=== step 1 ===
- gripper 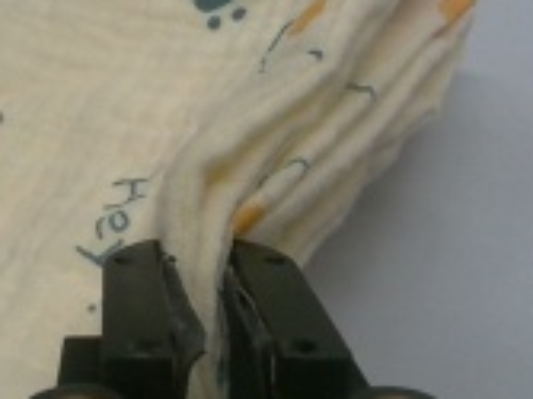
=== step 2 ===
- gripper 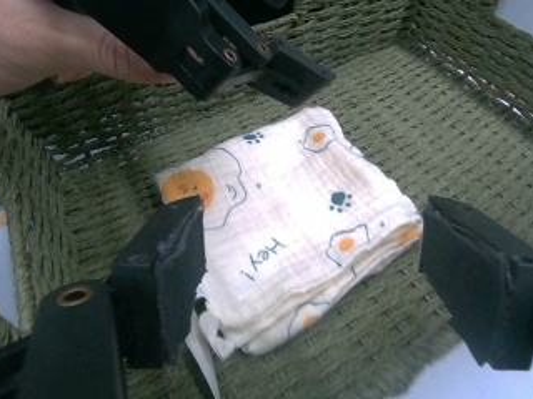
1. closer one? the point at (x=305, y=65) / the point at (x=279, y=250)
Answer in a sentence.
That's the point at (x=305, y=65).
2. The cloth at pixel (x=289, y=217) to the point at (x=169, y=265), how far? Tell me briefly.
approx 16.9 centimetres
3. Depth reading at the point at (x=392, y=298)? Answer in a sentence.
The depth is 22.1 centimetres.
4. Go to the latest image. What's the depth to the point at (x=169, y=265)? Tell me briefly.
7.3 centimetres, roughly.
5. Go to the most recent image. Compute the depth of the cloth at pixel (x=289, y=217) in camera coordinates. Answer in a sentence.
I'd say 23.8 centimetres.
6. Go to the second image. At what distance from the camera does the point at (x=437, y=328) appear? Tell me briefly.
Somewhere near 20.8 centimetres.
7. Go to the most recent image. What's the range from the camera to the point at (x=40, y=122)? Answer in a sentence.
The camera is 26.2 centimetres from the point at (x=40, y=122).
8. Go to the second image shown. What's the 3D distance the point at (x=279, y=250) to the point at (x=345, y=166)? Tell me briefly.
~7.4 centimetres
